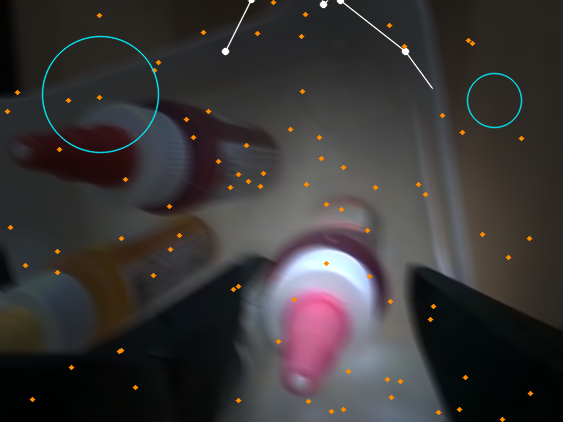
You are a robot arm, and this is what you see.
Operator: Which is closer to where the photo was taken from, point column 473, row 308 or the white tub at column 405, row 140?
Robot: point column 473, row 308
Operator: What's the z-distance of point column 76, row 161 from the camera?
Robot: roughly 0.081 meters
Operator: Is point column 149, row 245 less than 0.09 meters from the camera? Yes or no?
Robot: no
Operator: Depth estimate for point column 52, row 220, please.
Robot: roughly 0.201 meters
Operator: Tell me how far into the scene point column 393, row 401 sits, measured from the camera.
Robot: roughly 0.194 meters
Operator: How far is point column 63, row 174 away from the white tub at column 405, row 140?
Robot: roughly 0.139 meters
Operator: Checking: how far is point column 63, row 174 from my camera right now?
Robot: roughly 0.080 meters
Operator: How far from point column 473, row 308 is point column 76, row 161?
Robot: roughly 0.087 meters
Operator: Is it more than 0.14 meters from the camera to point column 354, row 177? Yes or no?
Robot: yes
